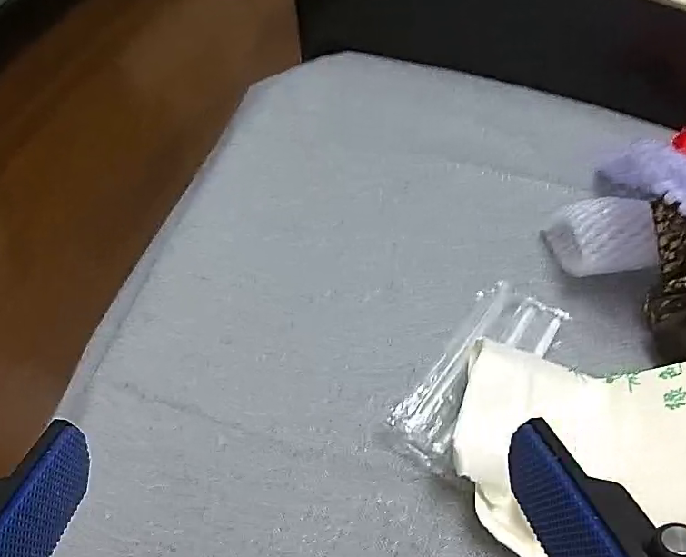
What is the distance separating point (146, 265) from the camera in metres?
0.303

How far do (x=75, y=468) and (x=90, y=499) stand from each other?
0.142 metres

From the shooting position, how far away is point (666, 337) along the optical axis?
9.38 inches

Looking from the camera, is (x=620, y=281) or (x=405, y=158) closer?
(x=620, y=281)

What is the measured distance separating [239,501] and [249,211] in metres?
0.162

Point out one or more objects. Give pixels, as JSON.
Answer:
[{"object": "clear plastic sleeve", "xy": [435, 402]}]

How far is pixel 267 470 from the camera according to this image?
0.743 ft

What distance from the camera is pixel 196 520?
8.40 inches

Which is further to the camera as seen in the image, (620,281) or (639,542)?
(620,281)

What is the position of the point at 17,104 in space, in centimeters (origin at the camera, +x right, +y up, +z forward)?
(-66.2, 35.8, 97.0)

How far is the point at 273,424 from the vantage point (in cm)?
23.9

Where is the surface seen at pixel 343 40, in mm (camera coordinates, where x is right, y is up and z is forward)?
(2, 180, 397)

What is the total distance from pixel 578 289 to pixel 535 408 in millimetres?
91

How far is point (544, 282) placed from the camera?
0.277m

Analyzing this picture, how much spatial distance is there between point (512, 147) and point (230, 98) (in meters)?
0.724

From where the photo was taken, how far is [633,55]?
1.048ft

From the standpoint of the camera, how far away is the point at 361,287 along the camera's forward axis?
28.0 centimetres

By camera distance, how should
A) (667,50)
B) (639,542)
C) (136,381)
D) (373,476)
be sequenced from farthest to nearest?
(667,50) > (136,381) > (373,476) > (639,542)
